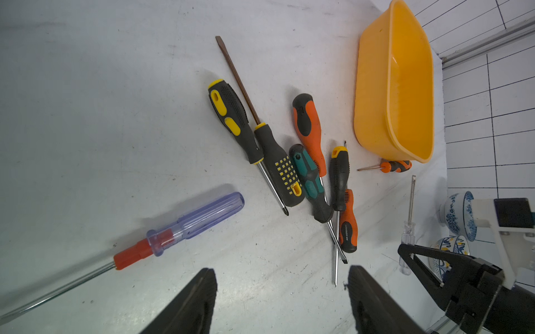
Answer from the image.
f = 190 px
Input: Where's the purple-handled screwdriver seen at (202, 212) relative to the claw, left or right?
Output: left
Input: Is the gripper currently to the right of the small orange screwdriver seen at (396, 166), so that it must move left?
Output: no
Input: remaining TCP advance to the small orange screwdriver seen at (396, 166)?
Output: 24.9 centimetres
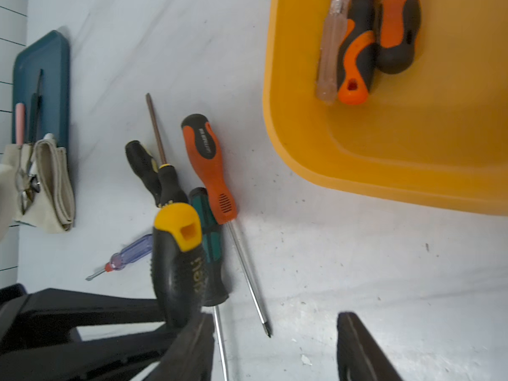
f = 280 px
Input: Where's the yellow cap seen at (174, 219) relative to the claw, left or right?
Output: left
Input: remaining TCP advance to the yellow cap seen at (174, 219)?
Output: 4.6 centimetres
